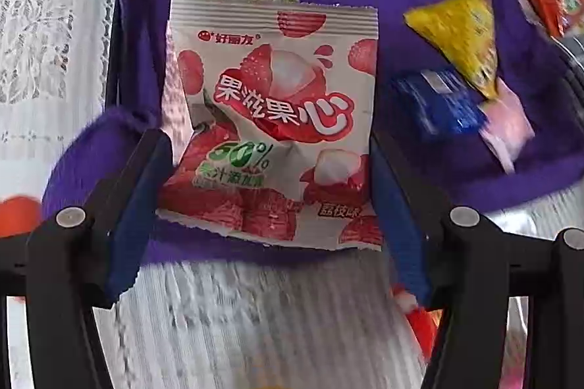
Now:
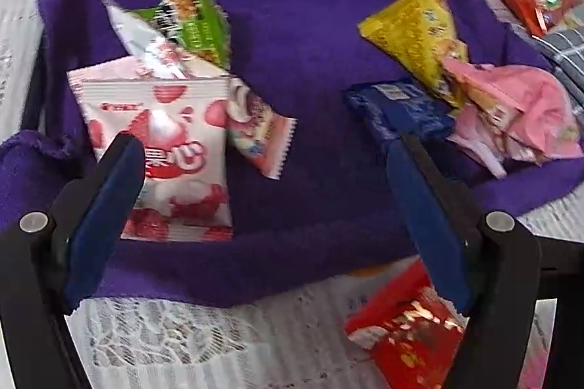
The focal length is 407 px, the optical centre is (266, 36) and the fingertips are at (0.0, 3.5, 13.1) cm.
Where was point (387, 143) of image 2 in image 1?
[427, 135]
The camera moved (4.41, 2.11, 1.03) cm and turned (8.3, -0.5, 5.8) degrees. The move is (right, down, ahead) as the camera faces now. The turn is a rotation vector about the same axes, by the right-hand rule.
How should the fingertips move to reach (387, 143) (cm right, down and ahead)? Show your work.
Match in image 1: (427, 135)
Lens distortion: too large to triangulate
Depth ≈ 20.4 cm
Right of the camera ≈ 6.4 cm
Down from the camera ≈ 5.7 cm
From the fingertips = (right, down, depth) - fingertips = (6.4, 5.7, 20.4) - (0.0, 3.5, 13.1) = (6.4, 2.2, 7.3) cm
Between the fingers? no
